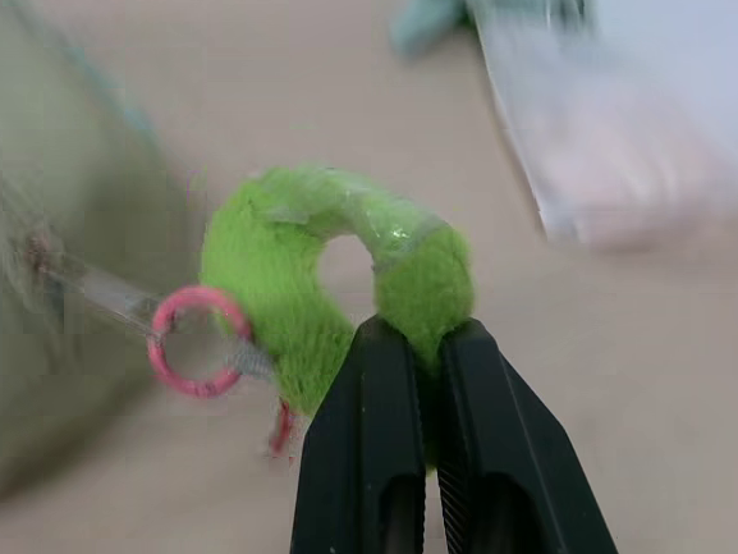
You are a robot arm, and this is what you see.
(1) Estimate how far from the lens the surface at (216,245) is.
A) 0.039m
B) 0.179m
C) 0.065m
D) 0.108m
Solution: D)
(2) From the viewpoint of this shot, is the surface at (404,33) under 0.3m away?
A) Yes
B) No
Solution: B)
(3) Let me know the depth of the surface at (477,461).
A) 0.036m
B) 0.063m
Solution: B)
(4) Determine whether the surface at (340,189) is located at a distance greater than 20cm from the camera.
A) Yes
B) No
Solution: B)
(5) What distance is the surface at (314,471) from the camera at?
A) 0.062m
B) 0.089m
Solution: A)
